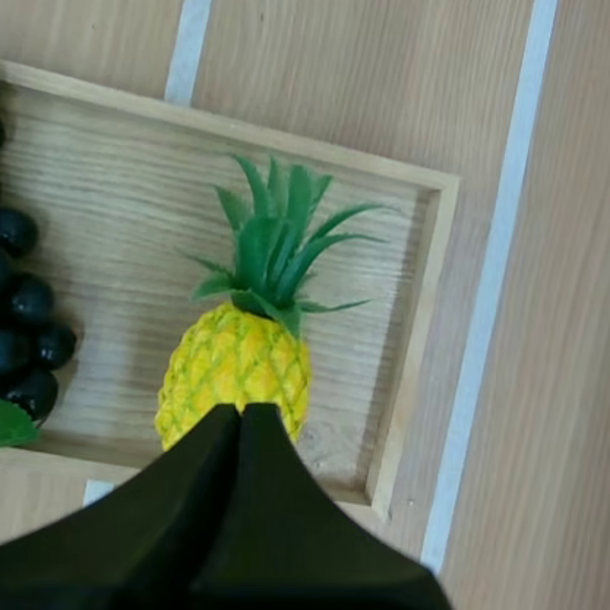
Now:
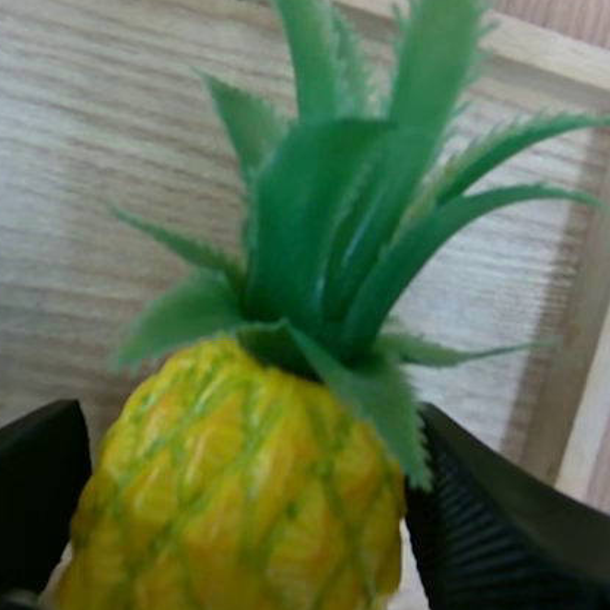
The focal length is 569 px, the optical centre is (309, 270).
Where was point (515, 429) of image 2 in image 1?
[385, 359]
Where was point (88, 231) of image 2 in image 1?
[156, 261]
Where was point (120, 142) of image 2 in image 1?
[172, 216]
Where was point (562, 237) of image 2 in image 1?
[404, 256]
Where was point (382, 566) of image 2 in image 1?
[294, 394]
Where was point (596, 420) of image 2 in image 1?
[419, 350]
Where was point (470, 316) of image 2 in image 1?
[356, 300]
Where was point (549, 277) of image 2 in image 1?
[398, 277]
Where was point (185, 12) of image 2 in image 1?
[202, 152]
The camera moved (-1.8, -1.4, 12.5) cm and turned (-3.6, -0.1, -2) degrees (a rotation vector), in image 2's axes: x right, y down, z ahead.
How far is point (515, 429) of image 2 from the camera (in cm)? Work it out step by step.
Match in image 1: (385, 359)
Lens distortion: small
With the camera's turn undone = (385, 359) rotated by (3.6, 0.1, 2) degrees = (383, 325)
Shift in x = 383 - 515 = -132 px
Pixels from centre = 383 - 309 = 74 px
Depth = (focal length * move right - pixels from centre * move ahead) / shift = (569 * (-1.8) - 74 * 12.5) / (-132) = (-1024.2 - 925) / (-132) = -1949.2 / (-132) = 14.8 cm
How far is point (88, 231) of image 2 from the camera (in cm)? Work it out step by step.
Match in image 1: (156, 261)
Lens distortion: small
With the camera's turn undone = (156, 261) rotated by (3.6, 0.1, 2) degrees = (158, 220)
Shift in x = 158 - 88 = 70 px
Pixels from centre = 158 - 309 = -151 px
Depth = (focal length * move right - pixels from centre * move ahead) / shift = (569 * (-1.8) - (-151) * 12.5) / 70 = (-1024.2 - (-1887.5)) / 70 = 863.3 / 70 = 12.3 cm
